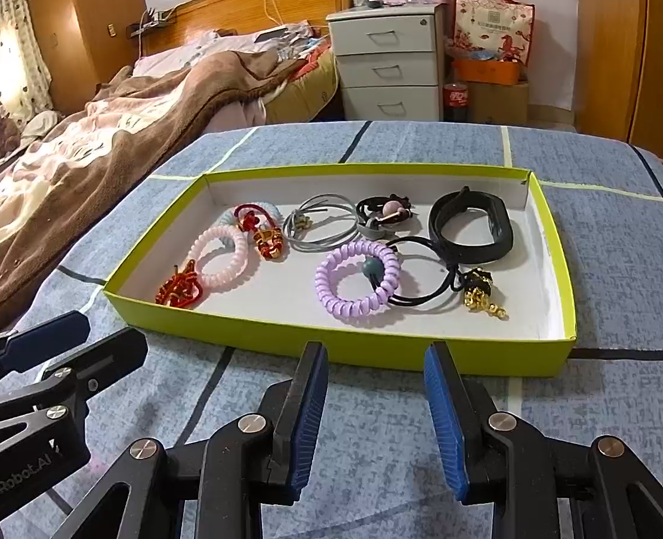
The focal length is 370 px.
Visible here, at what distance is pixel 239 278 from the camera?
24.5 centimetres

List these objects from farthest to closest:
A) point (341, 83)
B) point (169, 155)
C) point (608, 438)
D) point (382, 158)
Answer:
point (341, 83) → point (169, 155) → point (382, 158) → point (608, 438)

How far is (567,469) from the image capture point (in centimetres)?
6.0

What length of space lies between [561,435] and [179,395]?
0.198 metres

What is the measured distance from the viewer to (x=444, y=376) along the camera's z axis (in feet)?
0.315

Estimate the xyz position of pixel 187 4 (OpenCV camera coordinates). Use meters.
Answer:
(-0.890, -1.512, 1.608)

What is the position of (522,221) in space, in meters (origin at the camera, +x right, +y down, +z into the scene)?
(0.135, -0.034, 0.236)

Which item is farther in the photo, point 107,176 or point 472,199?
point 107,176

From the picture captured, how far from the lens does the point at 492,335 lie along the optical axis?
176mm

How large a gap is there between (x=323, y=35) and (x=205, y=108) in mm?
995

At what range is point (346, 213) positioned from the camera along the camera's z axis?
276 mm

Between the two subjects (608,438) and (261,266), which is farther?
(261,266)

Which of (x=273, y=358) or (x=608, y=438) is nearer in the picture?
(x=608, y=438)

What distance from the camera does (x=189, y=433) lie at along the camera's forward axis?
16.8 centimetres

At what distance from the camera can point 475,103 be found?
4.469 ft

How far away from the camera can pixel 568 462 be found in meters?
0.062

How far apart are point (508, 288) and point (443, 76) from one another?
4.382ft

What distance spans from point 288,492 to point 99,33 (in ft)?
8.235

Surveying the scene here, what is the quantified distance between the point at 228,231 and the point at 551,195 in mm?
252

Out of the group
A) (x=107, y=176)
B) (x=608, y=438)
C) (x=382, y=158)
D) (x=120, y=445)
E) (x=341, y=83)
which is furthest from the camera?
(x=341, y=83)

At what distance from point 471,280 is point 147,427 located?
7.83 inches

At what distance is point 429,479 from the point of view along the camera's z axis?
0.436 feet

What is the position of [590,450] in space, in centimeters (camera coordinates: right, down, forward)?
(5.7, 4.2, 6.1)
